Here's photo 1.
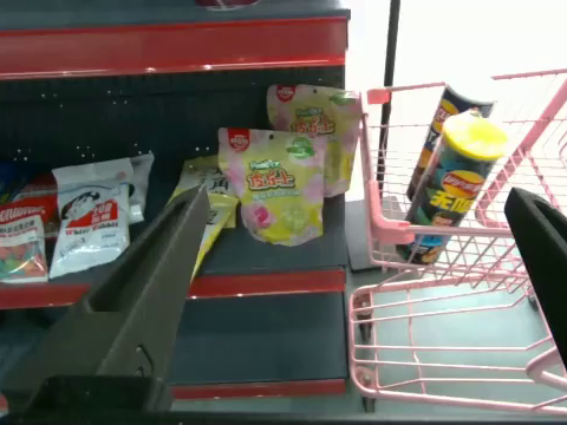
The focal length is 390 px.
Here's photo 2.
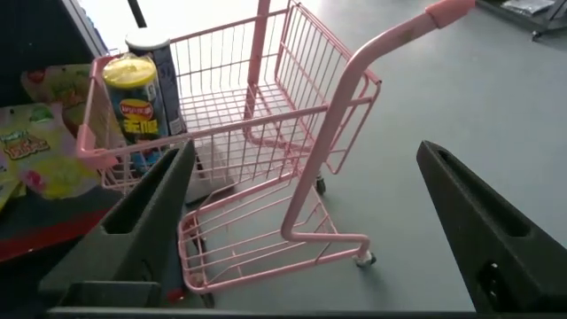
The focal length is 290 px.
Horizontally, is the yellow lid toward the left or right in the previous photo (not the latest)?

Right.

